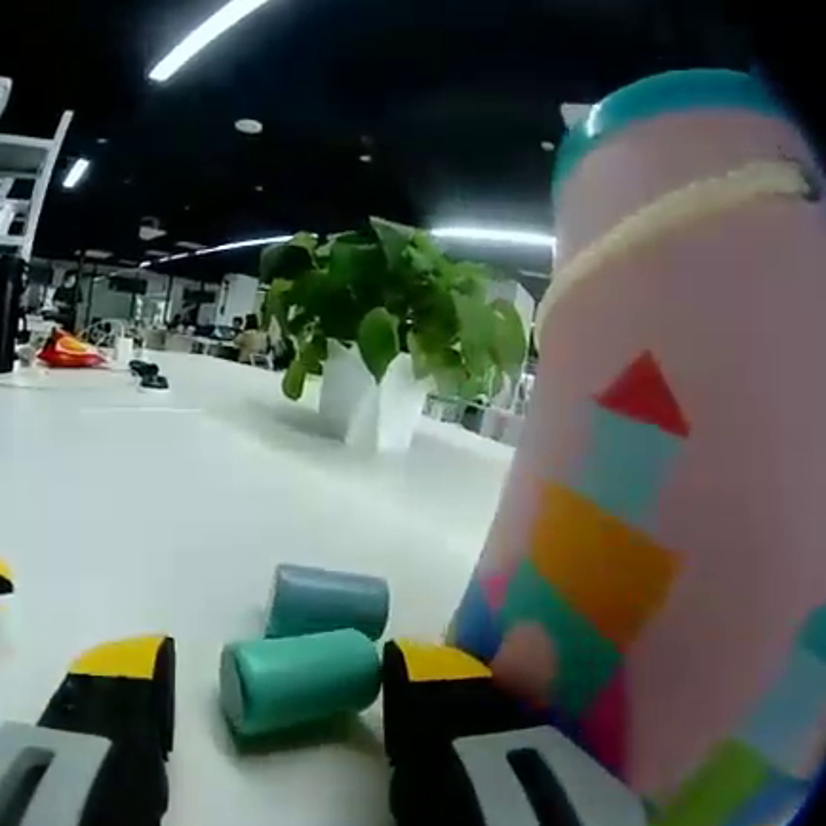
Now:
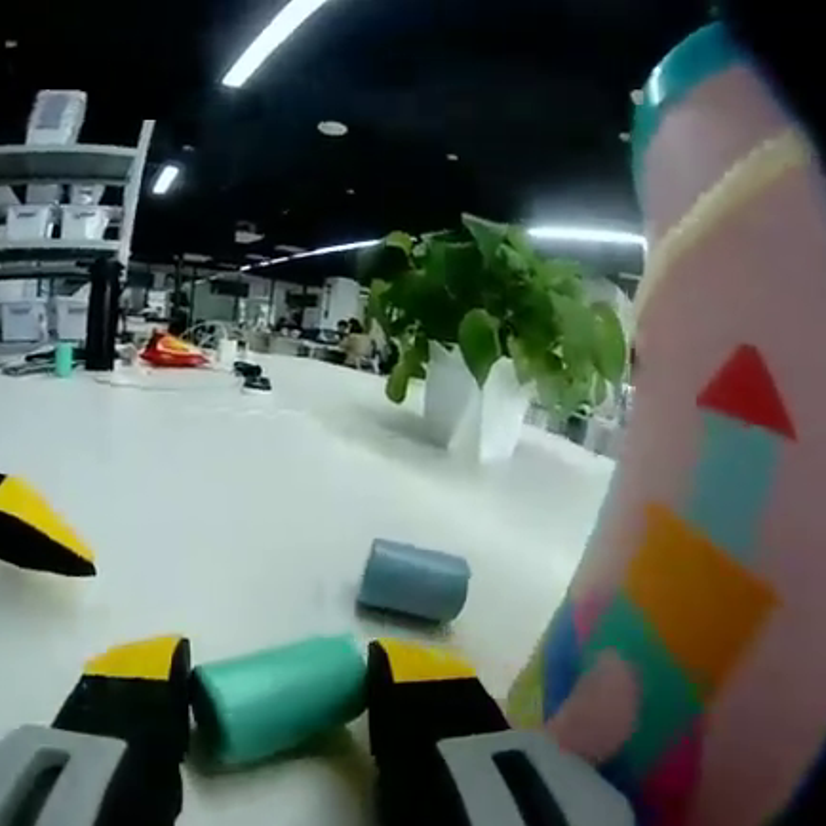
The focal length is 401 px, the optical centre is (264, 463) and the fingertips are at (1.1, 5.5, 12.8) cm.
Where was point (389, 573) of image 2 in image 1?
[300, 596]
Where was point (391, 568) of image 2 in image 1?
[302, 592]
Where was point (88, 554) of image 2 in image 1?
[4, 571]
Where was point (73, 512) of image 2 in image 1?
out of view
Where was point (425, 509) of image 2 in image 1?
[326, 500]
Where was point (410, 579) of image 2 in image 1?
[323, 600]
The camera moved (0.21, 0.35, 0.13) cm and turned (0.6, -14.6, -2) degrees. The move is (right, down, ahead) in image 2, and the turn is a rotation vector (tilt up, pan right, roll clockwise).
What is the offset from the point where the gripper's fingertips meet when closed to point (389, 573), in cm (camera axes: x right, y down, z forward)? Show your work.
In image 1: (300, 596)
Lens distortion: too large to triangulate
Depth by eye ~ 15.3 cm
Right of the camera ~ 5.1 cm
Down from the camera ~ 4.5 cm
From the fingertips = (right, down, depth) - fingertips = (5.1, 4.5, 15.3) - (1.1, 5.5, 12.8) = (4.0, -1.0, 2.5) cm
Would closing now pinch that exact spot? no
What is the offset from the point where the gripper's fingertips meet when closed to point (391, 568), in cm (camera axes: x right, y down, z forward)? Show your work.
In image 1: (302, 592)
Lens distortion: too large to triangulate
Depth by eye ~ 15.4 cm
Right of the camera ~ 5.2 cm
Down from the camera ~ 4.3 cm
From the fingertips = (right, down, depth) - fingertips = (5.2, 4.3, 15.4) - (1.1, 5.5, 12.8) = (4.1, -1.2, 2.6) cm
Would closing now pinch that exact spot? no
